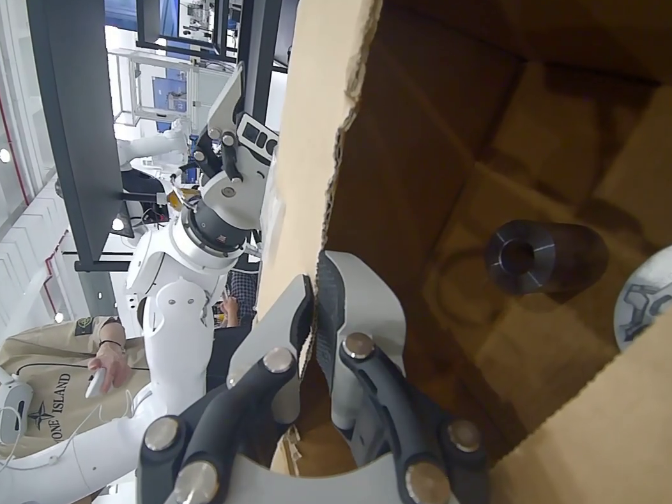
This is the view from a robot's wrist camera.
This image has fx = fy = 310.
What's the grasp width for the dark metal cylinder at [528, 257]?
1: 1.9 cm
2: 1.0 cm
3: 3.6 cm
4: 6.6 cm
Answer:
3
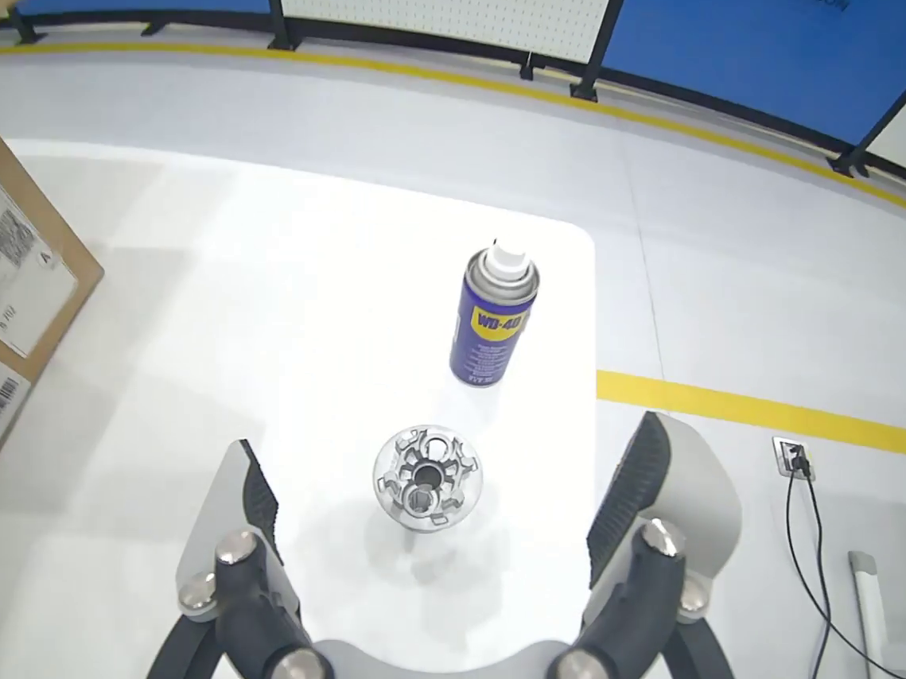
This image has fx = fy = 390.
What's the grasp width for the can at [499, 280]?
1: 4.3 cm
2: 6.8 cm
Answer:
1
